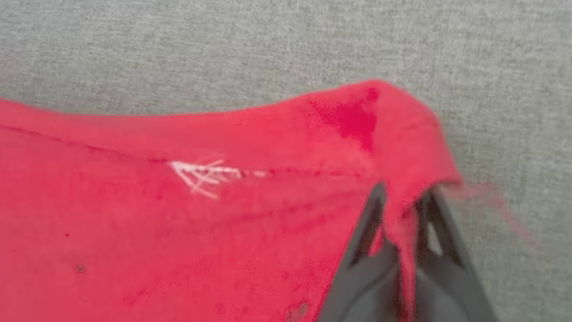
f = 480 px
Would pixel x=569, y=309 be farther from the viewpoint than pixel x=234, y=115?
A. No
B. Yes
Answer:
A.
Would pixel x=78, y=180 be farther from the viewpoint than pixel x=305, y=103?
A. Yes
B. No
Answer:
A.
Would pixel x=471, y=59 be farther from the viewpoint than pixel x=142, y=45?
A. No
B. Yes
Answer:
A.
